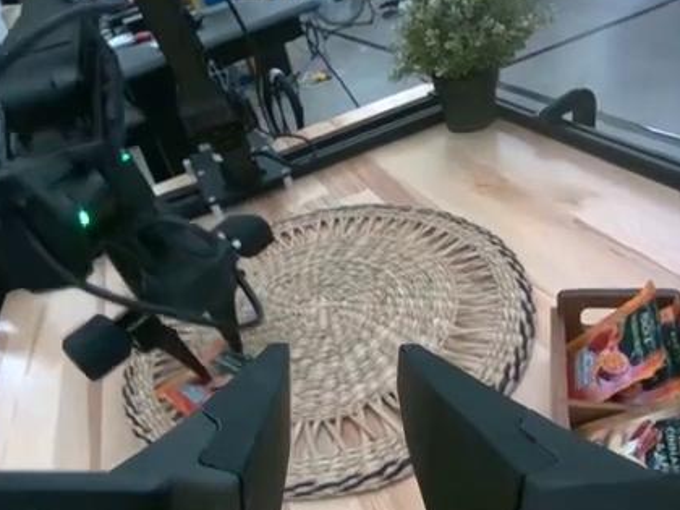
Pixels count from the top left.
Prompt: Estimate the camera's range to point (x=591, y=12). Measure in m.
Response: 3.887 m

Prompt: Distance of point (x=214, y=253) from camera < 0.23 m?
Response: no

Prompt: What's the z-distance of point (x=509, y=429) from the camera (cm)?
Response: 7.0 cm

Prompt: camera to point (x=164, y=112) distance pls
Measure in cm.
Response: 104.8 cm

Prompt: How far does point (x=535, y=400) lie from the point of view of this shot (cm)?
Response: 37.1 cm

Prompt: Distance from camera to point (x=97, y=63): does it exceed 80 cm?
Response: no

